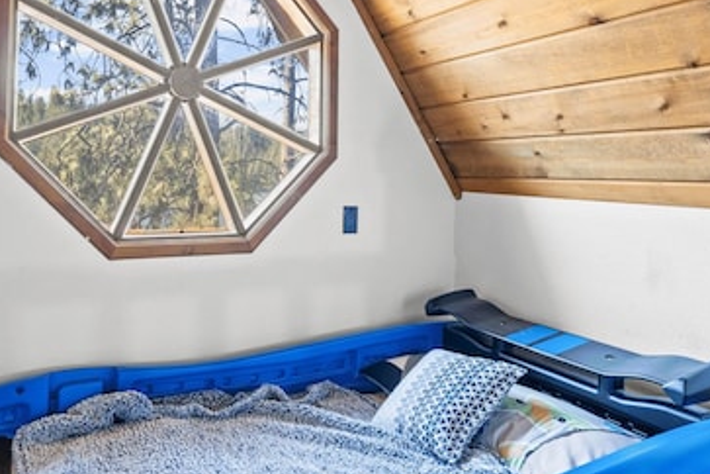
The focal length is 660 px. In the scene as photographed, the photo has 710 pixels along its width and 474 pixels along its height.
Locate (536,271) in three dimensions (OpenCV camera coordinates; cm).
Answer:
(71, 13, 274)

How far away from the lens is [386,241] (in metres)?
2.89

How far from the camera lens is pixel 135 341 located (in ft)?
7.65

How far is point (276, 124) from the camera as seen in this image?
266 cm

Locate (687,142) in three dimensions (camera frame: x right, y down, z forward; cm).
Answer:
(98, -29, 205)

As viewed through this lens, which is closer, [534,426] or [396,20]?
[534,426]

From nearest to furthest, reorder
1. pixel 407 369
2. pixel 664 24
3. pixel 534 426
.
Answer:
pixel 664 24 < pixel 534 426 < pixel 407 369

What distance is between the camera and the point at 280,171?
2729 mm

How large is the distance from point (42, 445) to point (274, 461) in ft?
2.31

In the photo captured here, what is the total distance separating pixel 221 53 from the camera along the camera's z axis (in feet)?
8.22

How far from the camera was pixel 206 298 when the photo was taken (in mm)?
2465

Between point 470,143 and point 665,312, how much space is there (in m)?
0.95

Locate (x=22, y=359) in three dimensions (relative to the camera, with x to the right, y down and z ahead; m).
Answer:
(-1.10, 0.41, 2.12)

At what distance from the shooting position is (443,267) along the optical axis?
3075 mm

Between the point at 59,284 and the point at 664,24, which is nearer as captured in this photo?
the point at 664,24

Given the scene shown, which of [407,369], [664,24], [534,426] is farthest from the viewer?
[407,369]

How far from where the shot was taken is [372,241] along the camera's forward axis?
112 inches

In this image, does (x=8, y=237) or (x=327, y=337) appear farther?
(x=327, y=337)

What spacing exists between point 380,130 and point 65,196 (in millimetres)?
1332

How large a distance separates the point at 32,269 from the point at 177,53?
0.93 m

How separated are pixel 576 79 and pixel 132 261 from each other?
162cm

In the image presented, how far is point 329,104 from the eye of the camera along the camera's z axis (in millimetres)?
2696

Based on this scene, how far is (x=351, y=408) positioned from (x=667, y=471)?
1041mm
